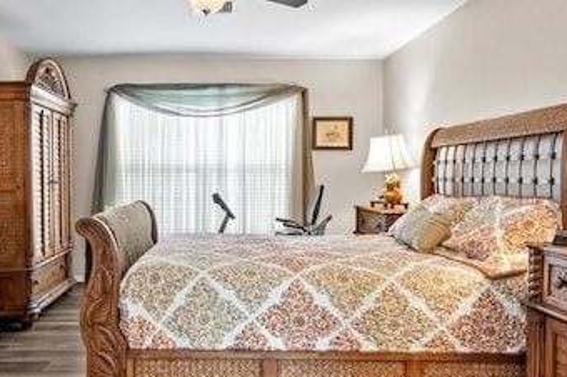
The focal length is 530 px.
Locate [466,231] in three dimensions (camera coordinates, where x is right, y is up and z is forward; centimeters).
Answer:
(97, -23, 298)

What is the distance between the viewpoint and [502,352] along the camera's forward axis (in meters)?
2.57

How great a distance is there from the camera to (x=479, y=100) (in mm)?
3945

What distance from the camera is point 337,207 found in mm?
6033

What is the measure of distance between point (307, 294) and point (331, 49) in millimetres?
3572

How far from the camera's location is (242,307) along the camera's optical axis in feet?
7.99

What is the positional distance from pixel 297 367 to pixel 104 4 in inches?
116

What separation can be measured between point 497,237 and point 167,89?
3884 mm

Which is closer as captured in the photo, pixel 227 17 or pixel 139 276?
pixel 139 276

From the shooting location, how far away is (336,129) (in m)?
5.97

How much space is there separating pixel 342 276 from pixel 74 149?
4046 millimetres

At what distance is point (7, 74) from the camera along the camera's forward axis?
15.9 ft

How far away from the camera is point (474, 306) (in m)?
2.54

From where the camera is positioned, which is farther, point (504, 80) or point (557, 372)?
point (504, 80)

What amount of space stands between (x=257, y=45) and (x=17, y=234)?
2.86 m

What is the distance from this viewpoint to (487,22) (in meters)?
3.85

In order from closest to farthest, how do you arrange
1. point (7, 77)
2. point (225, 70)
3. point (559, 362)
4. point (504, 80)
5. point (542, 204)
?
point (559, 362) < point (542, 204) < point (504, 80) < point (7, 77) < point (225, 70)

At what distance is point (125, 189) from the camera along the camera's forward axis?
221 inches

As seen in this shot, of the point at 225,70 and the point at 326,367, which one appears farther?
the point at 225,70

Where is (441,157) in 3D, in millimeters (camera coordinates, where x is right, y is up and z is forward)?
(1202, 238, 4271)

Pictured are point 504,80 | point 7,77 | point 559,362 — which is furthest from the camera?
point 7,77

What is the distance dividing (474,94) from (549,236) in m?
1.60

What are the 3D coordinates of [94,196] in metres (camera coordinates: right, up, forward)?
(-2.05, -0.08, 5.49)
